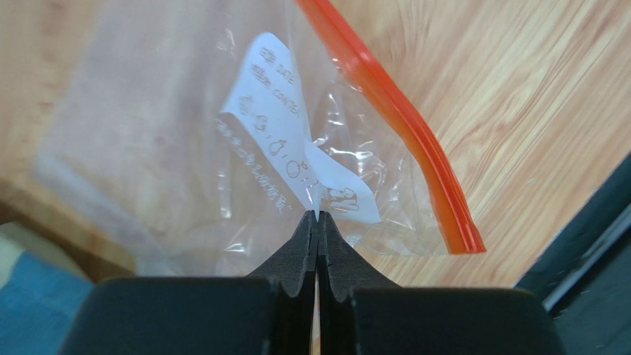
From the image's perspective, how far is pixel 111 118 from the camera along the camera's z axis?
234mm

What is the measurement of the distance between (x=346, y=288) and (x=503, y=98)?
0.585 ft

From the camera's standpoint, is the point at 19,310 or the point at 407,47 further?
the point at 19,310

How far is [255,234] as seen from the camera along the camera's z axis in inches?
9.73

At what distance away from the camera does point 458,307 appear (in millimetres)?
32

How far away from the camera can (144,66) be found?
219 millimetres

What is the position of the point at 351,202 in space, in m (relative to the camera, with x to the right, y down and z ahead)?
(0.014, 0.010, 0.148)

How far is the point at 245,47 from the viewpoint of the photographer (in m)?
0.206

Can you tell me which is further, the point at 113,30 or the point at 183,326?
the point at 113,30

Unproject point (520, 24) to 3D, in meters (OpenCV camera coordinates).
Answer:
(0.115, -0.089, 0.181)

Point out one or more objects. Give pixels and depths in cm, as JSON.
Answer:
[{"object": "zip-top bag", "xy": [170, 140], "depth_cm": 23.3}]

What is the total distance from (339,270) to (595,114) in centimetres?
20.2

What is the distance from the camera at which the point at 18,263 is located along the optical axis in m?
0.229

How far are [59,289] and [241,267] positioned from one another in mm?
128

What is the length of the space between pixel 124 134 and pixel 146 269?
117mm

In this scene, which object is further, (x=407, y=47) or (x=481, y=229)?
(x=481, y=229)

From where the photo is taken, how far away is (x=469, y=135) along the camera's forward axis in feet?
0.666

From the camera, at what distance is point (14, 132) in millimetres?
250
